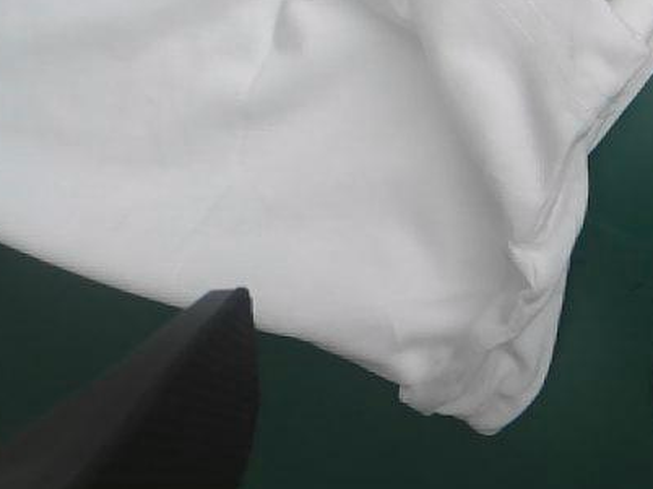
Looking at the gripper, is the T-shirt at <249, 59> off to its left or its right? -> Left
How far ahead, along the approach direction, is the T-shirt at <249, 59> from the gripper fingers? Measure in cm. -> 17.0 cm
